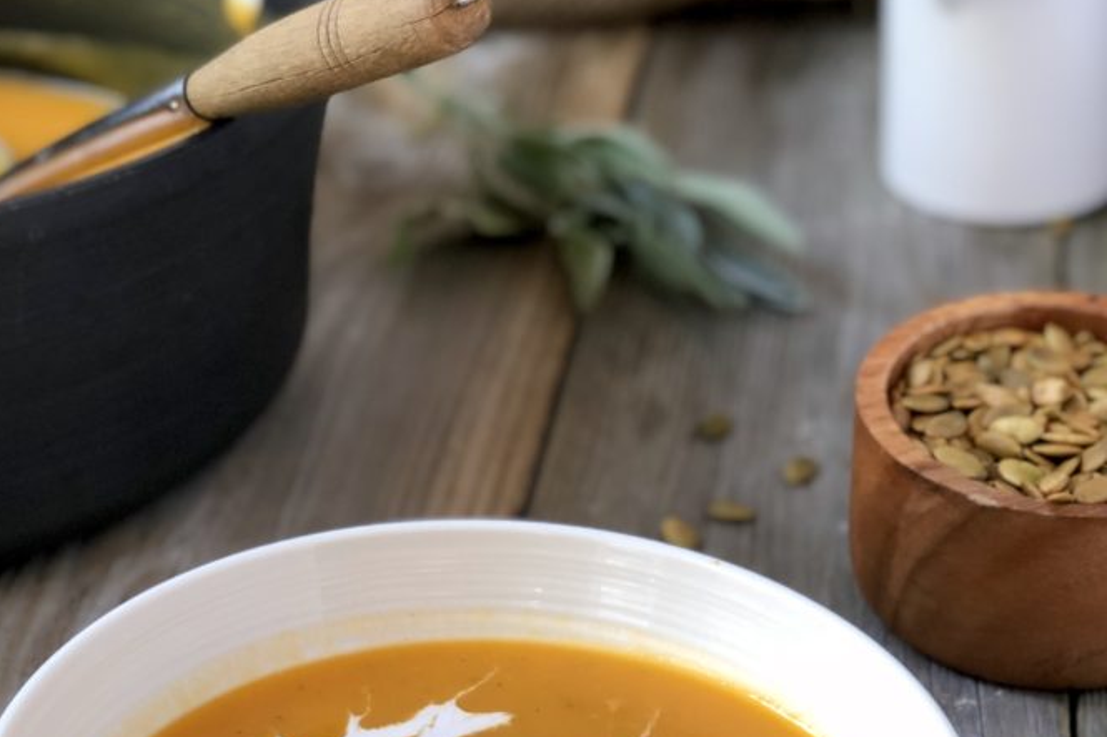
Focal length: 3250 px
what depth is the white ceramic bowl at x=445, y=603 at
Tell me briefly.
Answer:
About 68.9 centimeters from the camera.
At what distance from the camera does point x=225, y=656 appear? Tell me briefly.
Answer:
Its depth is about 67.5 centimeters.
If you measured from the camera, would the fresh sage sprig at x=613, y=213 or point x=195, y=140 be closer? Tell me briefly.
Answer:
Should be point x=195, y=140.
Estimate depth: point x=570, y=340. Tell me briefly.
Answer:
Close to 88.2 centimeters.
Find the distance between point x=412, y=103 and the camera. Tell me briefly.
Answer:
Looks like 99.7 centimeters.
